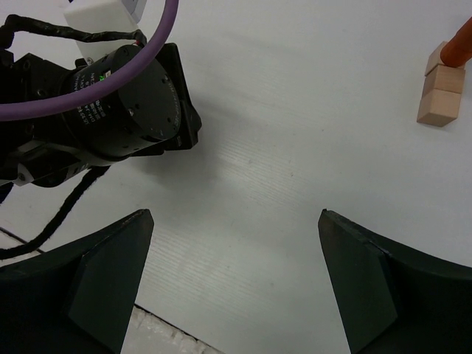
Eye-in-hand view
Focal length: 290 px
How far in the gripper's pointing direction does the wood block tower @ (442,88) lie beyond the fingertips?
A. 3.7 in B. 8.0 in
B. 8.0 in
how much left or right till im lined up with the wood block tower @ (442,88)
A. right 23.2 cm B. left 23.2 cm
A. right 23.2 cm
